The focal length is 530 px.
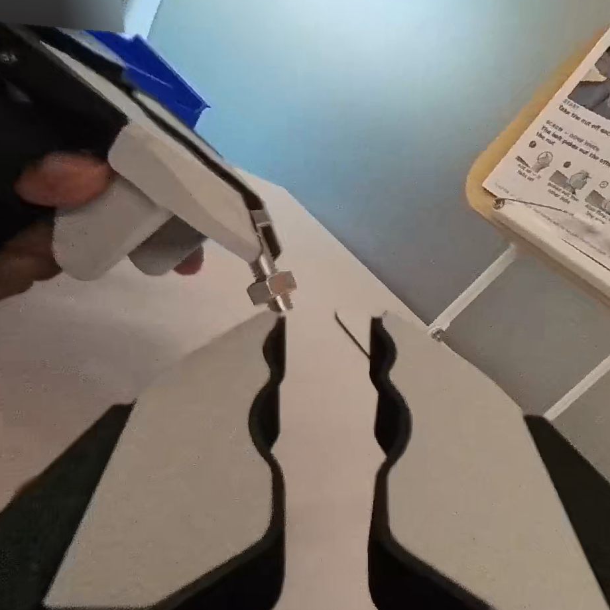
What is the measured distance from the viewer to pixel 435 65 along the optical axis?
0.706 m

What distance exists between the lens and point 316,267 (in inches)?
23.59

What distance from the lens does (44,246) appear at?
21.9 centimetres

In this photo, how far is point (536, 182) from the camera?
0.507 metres

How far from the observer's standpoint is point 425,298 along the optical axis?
0.658 meters

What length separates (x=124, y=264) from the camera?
36.7 centimetres

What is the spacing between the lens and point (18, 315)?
0.873 feet

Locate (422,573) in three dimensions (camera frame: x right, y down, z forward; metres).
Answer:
(0.015, 0.034, 0.064)

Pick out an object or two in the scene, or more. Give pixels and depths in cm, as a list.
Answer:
- hexagonal metal nut (273,286): 19.0 cm

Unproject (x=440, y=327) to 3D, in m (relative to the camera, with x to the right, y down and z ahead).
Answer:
(0.138, 0.027, 0.535)

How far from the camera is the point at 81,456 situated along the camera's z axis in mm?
81
